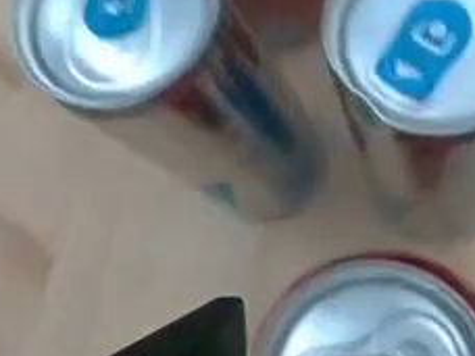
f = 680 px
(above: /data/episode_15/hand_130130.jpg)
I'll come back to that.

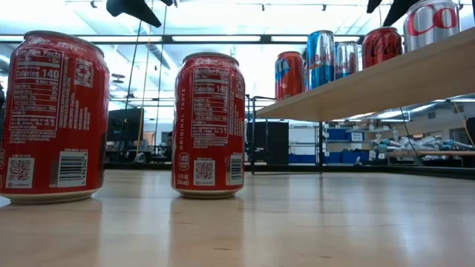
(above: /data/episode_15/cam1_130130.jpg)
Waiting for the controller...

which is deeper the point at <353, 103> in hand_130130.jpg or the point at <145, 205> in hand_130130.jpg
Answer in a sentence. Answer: My answer is the point at <145, 205> in hand_130130.jpg.
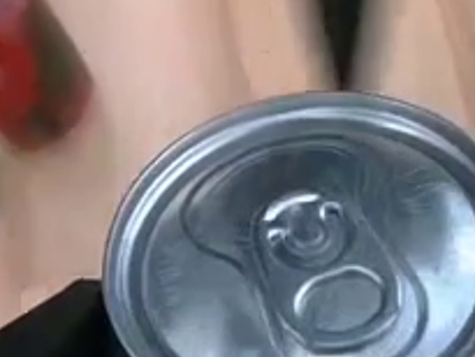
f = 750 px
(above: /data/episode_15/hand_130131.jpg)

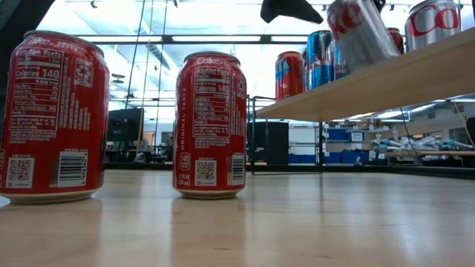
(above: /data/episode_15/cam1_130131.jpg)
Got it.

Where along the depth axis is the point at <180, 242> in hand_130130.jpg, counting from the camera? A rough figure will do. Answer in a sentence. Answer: The depth is 30 centimetres.
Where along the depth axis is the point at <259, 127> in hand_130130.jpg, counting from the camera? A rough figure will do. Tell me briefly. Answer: 21 centimetres.
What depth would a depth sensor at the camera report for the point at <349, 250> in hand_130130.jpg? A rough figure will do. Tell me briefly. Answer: Around 28 centimetres.
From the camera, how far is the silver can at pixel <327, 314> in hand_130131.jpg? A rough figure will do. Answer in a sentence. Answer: It's 9 centimetres away.
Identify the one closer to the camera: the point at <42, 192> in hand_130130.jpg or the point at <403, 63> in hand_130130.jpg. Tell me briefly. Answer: Closer: the point at <403, 63> in hand_130130.jpg
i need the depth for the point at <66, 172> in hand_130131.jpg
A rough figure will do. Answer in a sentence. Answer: The depth is 40 centimetres.
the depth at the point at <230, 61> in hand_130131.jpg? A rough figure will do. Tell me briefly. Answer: Maybe 42 centimetres.
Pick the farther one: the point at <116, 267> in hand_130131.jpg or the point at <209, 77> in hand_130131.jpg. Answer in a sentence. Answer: That would be the point at <209, 77> in hand_130131.jpg.
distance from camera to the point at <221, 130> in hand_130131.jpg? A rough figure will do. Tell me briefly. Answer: Estimated at 11 centimetres.
